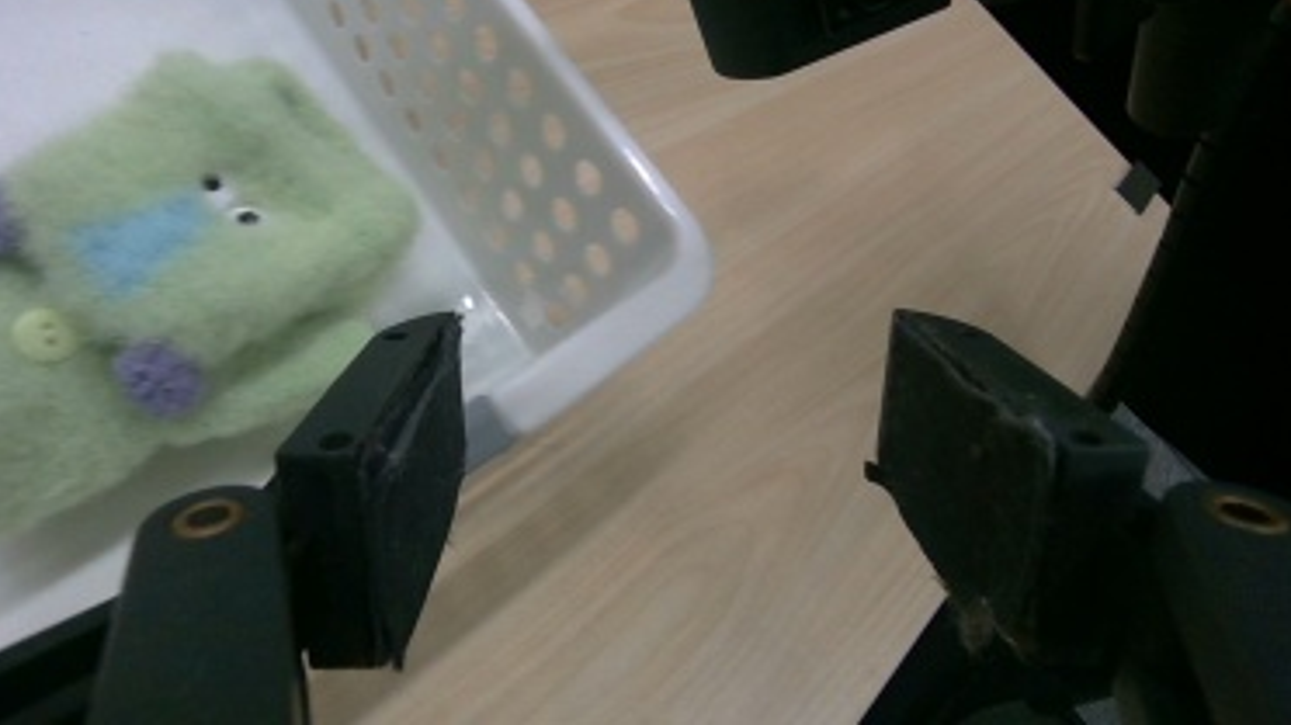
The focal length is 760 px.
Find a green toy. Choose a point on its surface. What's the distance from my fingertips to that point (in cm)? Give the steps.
Where the fingertips would meet: at (682, 359), depth ≈ 11.4 cm
Green toy: at (123, 317), depth ≈ 15.0 cm
Forward = object depth − fingertip depth = 15.0 − 11.4 = 3.6 cm
Right of the fingertips ≈ -10.9 cm
Down from the fingertips ≈ -0.6 cm
Total distance = √(forward² + right² + down²) = √(3.6² + (-10.9)² + (-0.6)²) = 11.5 cm
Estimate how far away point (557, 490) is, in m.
0.22
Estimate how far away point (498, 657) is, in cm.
19.0
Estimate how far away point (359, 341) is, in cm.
18.5
